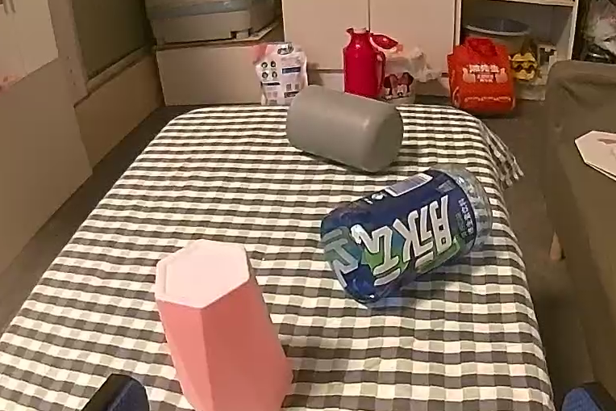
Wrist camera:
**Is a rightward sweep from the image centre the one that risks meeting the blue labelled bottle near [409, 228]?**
yes

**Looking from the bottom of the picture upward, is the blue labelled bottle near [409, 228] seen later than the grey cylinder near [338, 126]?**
no

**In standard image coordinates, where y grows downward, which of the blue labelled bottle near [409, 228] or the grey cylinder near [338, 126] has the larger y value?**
the blue labelled bottle

